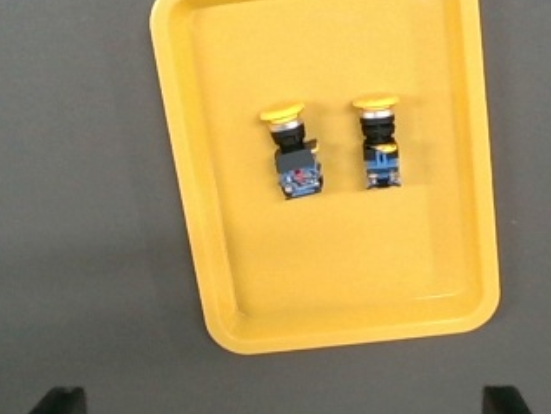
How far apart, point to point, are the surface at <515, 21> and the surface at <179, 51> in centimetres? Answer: 28.3 cm.
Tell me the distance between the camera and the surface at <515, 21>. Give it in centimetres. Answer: 54.4 cm.
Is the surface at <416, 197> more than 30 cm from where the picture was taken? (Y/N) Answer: Y.
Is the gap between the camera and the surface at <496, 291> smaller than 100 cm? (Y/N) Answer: Y.
